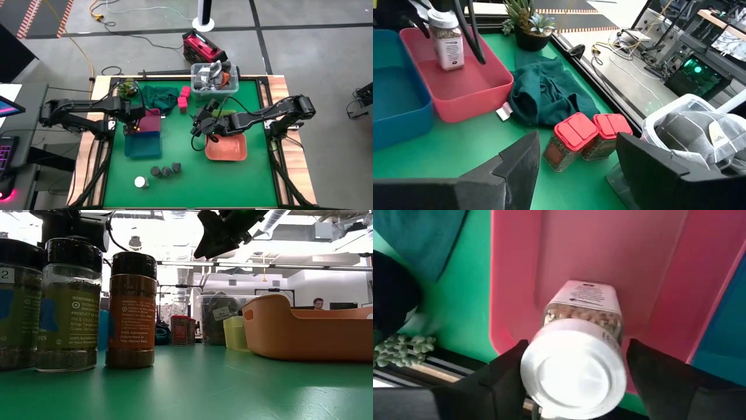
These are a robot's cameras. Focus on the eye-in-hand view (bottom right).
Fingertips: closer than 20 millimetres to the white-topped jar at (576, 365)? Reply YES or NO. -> NO
